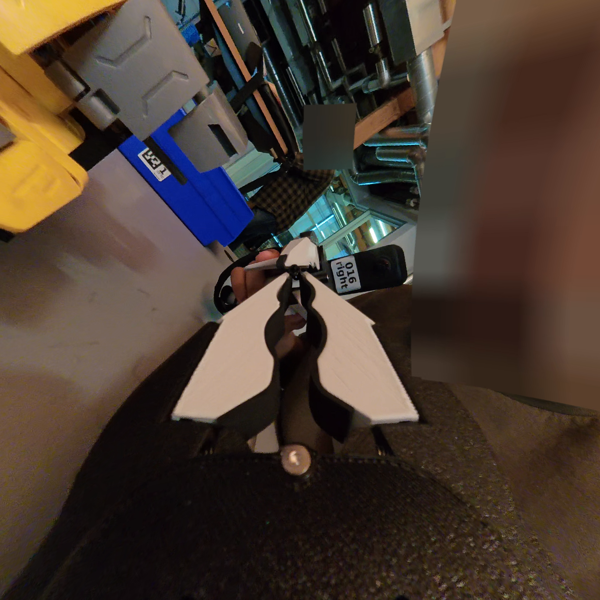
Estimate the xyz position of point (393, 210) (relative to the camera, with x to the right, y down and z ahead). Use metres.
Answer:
(1.382, -1.318, 3.705)

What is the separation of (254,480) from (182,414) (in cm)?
2.7

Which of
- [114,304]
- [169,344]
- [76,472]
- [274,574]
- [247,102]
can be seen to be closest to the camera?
[274,574]

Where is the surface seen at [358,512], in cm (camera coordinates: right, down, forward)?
(1.0, 3.8, 4.5)

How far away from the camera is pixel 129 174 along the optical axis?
0.330 m

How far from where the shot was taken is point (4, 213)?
47 millimetres

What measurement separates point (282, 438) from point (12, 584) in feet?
0.654

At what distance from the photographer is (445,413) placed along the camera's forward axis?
0.213 ft

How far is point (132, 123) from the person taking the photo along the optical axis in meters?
0.082

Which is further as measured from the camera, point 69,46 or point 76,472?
point 76,472

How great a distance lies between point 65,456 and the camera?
0.308 ft

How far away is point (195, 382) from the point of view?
0.073 metres

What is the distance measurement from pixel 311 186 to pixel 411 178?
6.179ft

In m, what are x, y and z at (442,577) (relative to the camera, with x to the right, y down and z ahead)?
(0.022, 0.042, 0.038)

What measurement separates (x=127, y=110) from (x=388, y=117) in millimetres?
3352

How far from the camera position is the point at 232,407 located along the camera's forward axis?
0.215 feet

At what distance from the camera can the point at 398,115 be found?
2679mm

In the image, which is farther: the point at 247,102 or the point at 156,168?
the point at 247,102

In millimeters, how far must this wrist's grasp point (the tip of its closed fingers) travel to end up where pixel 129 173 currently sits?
323

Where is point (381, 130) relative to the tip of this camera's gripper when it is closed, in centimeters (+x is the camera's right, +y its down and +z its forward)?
(92.5, -190.4, 269.6)

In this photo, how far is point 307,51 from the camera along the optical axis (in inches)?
161.88

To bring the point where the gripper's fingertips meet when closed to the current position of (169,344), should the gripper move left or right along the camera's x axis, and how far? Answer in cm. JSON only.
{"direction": "left", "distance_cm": 9.8}

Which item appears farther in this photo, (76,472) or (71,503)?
(76,472)

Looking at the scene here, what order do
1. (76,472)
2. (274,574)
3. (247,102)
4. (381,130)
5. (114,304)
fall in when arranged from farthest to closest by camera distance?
(381,130), (247,102), (114,304), (76,472), (274,574)

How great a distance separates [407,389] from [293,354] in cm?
28.4

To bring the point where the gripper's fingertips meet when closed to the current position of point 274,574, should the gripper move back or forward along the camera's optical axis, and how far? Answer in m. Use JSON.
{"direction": "back", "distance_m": 0.114}

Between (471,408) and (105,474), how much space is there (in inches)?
10.21
